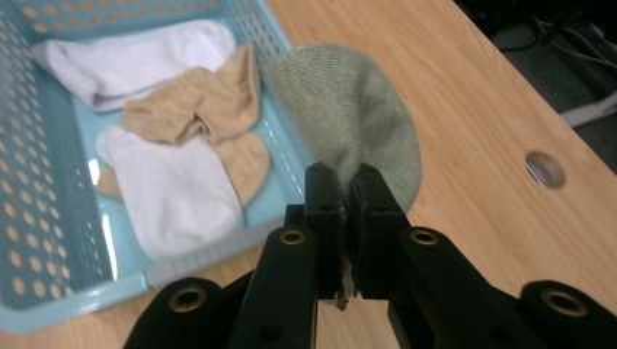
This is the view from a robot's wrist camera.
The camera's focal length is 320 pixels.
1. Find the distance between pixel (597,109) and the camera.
127 centimeters or so.
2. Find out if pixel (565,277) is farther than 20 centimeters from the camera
Yes.
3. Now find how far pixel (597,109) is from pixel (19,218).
~175 centimeters
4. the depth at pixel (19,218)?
Maybe 18 centimeters.
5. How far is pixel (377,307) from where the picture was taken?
26 centimeters.
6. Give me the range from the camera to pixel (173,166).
Around 25 centimeters.
